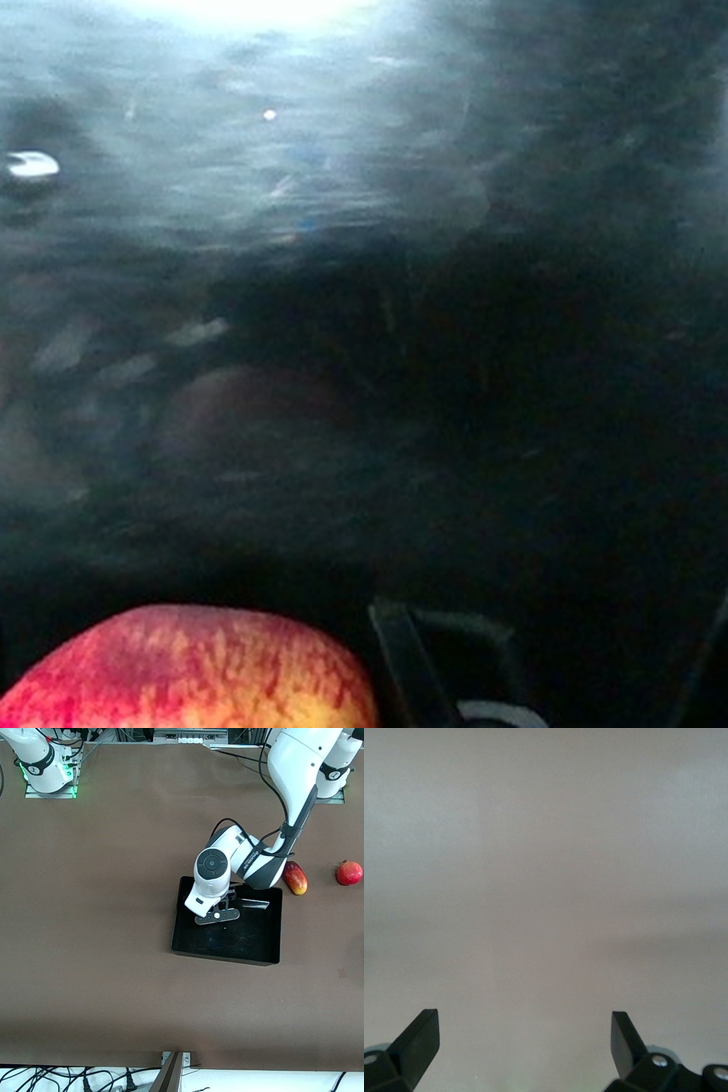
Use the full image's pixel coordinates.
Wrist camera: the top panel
### What's the distance to point (542, 613) from the camera position? [m]
Depth: 0.182 m.

### i need the depth for point (618, 63)
[m]
It's 0.155 m away.

### Point (430, 486) is how far from the camera? [m]
It's 0.174 m away.

